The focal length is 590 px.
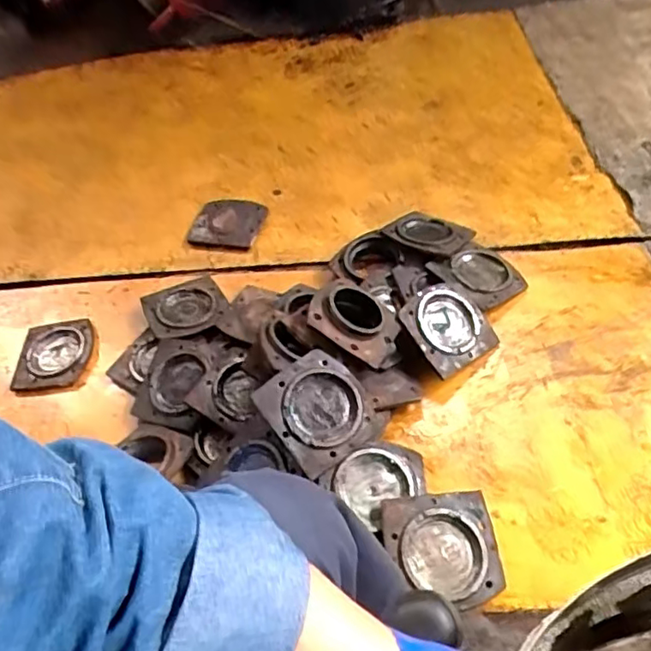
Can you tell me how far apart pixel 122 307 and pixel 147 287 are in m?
0.083

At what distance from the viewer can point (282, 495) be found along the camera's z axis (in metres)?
0.398

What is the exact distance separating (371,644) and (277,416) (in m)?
0.599

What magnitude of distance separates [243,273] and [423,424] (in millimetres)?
690

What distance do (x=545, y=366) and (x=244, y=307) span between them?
671 millimetres

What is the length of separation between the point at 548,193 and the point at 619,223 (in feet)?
0.772

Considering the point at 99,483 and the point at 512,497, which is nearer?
the point at 99,483

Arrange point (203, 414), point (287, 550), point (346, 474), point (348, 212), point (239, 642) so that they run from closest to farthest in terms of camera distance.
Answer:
point (239, 642) < point (287, 550) < point (346, 474) < point (203, 414) < point (348, 212)

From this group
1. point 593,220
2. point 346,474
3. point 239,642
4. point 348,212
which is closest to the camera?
point 239,642

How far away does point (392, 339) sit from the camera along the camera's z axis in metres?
1.065

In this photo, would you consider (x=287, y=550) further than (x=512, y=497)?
No

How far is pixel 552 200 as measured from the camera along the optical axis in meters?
1.476

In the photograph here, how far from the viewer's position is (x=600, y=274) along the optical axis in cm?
120.9

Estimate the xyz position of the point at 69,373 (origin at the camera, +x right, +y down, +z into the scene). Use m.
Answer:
(-0.577, 0.107, 1.327)

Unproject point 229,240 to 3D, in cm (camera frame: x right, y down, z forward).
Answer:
(-29.0, -25.6, 176.9)

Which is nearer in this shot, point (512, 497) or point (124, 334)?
point (512, 497)

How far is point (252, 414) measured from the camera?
1023mm

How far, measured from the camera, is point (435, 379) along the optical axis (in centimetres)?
106.5

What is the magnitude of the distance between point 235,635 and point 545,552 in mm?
692

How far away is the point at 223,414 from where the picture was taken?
1.043 m

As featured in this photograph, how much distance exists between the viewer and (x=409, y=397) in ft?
3.427

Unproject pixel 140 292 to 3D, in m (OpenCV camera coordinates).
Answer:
(-0.488, -0.087, 1.547)

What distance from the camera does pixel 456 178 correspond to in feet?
5.398
